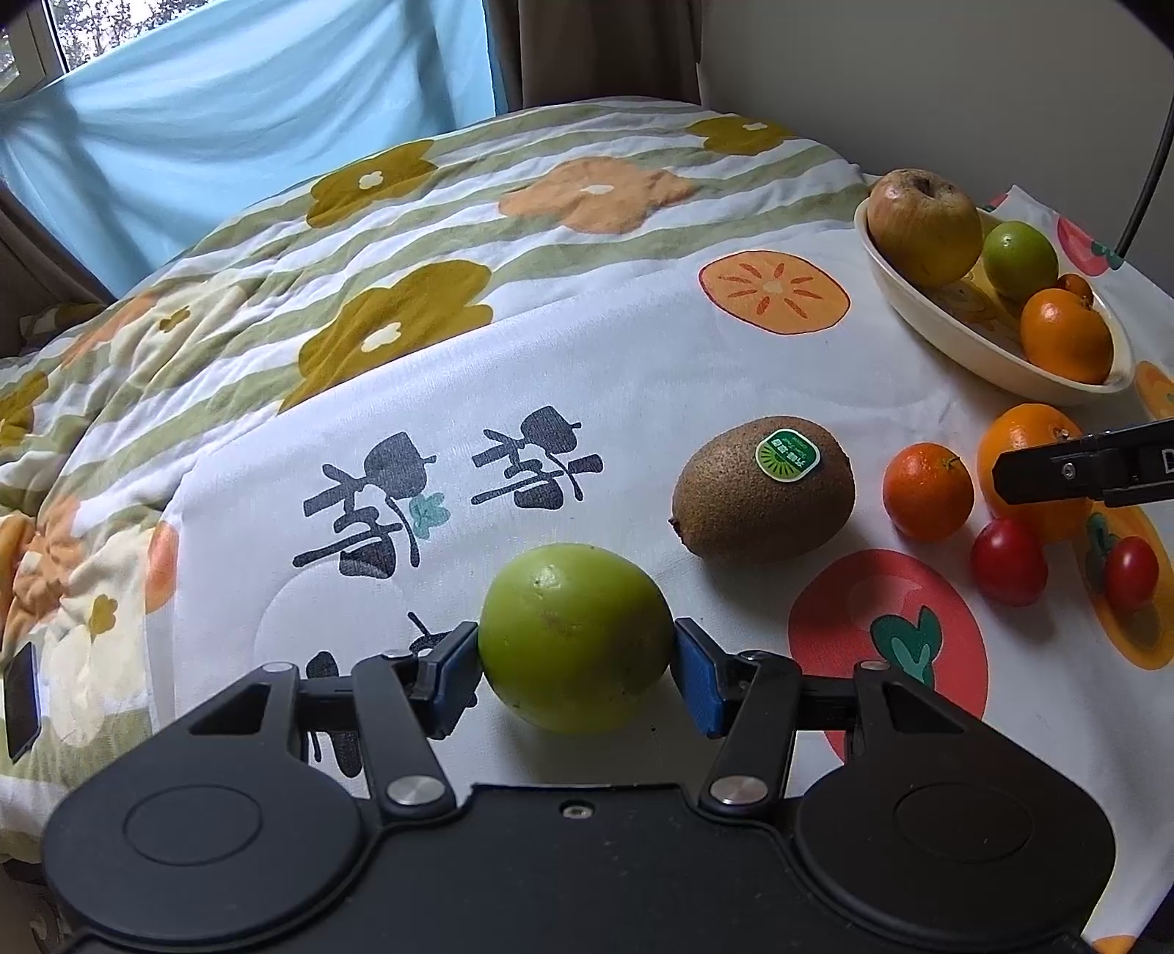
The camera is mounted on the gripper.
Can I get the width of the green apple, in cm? 4.6 cm
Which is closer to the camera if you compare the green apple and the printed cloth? The green apple
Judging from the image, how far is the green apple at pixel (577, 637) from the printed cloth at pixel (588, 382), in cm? 14.8 cm
